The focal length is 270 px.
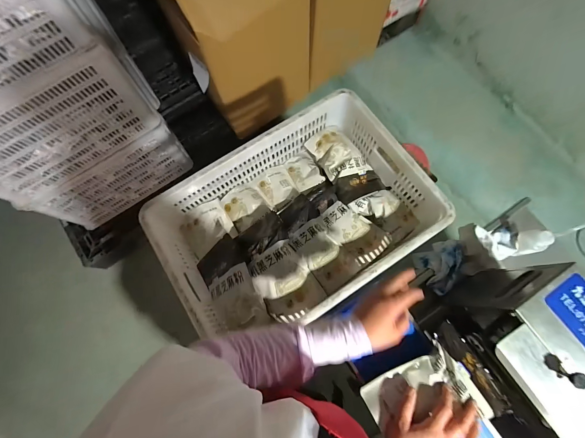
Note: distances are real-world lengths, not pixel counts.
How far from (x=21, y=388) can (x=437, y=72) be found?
9.279ft

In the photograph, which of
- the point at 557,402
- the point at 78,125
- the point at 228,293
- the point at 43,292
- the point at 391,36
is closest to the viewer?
the point at 557,402

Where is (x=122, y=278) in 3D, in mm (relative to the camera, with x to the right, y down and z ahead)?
(-845, 295, 1353)

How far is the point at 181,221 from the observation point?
77.7 centimetres

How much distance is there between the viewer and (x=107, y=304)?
132.3cm

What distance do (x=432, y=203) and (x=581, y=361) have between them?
36.3 cm

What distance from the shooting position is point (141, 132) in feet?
3.362

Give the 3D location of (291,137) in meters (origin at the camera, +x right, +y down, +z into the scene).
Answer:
(-0.001, -0.219, 0.728)

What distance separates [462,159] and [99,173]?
6.280ft

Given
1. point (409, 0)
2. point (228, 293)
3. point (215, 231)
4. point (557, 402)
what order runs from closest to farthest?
point (557, 402)
point (228, 293)
point (215, 231)
point (409, 0)

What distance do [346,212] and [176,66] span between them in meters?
1.440

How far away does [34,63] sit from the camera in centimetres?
66.2

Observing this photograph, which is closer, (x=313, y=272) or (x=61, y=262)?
(x=313, y=272)

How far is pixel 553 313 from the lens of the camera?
1.339ft

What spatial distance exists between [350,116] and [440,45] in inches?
58.75

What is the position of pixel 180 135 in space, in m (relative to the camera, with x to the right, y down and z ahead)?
(-0.641, -0.481, 1.556)

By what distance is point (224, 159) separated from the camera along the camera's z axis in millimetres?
654

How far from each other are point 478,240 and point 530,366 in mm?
300

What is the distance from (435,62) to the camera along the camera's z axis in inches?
69.83

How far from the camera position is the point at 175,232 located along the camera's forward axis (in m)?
0.763

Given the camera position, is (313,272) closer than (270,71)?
Yes

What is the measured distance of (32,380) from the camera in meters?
1.217

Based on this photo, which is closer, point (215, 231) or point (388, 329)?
point (388, 329)
